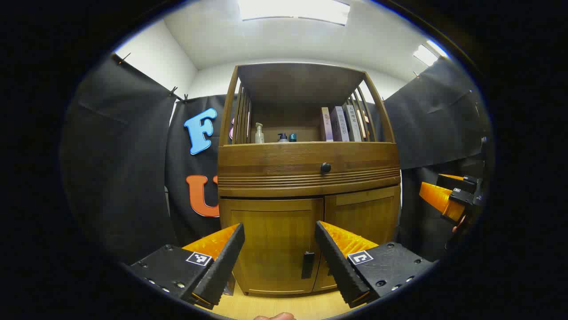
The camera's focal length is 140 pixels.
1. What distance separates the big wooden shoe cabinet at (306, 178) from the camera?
~33.8 cm
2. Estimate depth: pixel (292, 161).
~34.4 cm
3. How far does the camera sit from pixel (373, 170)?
~34.7 cm
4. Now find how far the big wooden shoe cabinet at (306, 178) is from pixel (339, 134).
~37.2 cm
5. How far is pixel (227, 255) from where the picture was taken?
~8.4 cm
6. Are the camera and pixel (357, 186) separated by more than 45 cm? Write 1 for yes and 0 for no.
0
